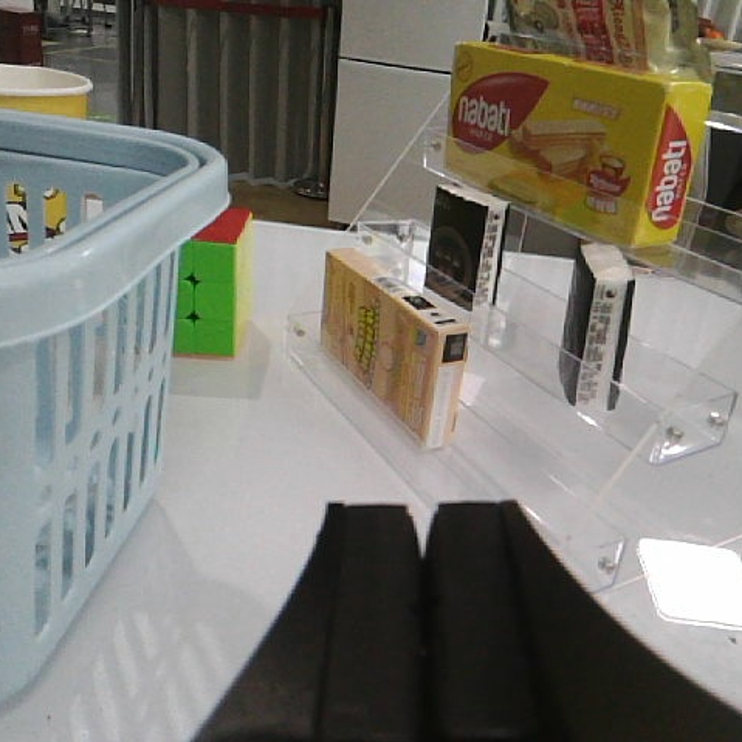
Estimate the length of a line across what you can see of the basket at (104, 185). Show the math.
Actual size ~ 23.1 cm
Edge pixels: (73, 120), (73, 620)
Apparent size = 620 - 120 = 500 px
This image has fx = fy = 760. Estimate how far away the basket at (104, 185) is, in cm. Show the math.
Depth = focal length * actual size / apparent size = 760 * 23.1 / 500 = 35.1 cm
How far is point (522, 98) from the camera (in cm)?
48.9
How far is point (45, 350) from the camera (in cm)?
24.5
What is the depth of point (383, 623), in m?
0.09
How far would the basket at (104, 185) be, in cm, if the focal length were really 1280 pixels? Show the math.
Depth = focal length * actual size / apparent size = 1280 * 23.1 / 500 = 59.1 cm
